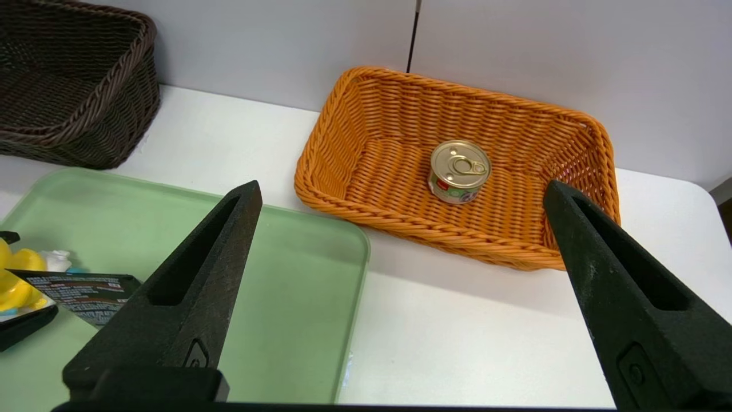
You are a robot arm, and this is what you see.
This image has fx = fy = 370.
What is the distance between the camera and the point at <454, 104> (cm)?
approx. 42.6cm
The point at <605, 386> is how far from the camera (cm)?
approx. 33.6cm
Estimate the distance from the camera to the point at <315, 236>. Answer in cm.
approx. 40.2cm
